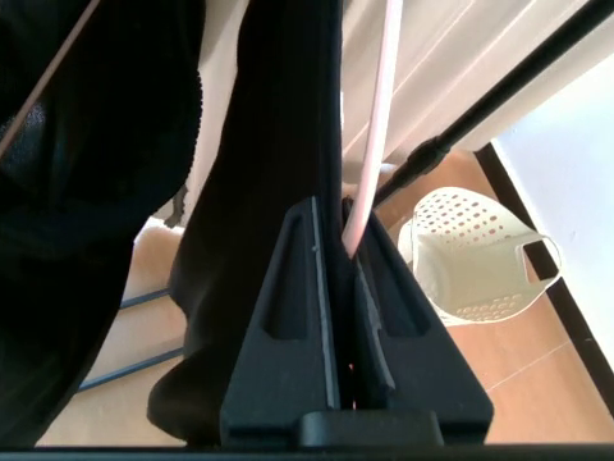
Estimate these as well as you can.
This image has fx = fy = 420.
What distance separates the spot at pixel (517, 290) from the spot at pixel (142, 354), in m? Answer: Going straight from the spot at pixel (517, 290) to the spot at pixel (142, 354) covers 1.03 m.
Tell me the distance from the viewpoint to the spot at pixel (612, 424). Use m. Answer: From the lens, the spot at pixel (612, 424) is about 1.44 m away.
From the viewpoint of this shot, is the spot at pixel (590, 329) under 3 m away? Write 1 for yes and 0 for no. Answer: 1
is the spot at pixel (498, 369) further away than 3.1 m from cam
Write 1 for yes and 0 for no. Answer: 0
How far into the scene is the spot at pixel (142, 354), counting from the camera, in m? Answer: Along the camera's viewing axis, the spot at pixel (142, 354) is 1.08 m out.
Which sits in front relative to the camera, the spot at pixel (517, 290) or the spot at pixel (479, 332)? Answer: Between the spot at pixel (517, 290) and the spot at pixel (479, 332), the one more in the foreground is the spot at pixel (517, 290).
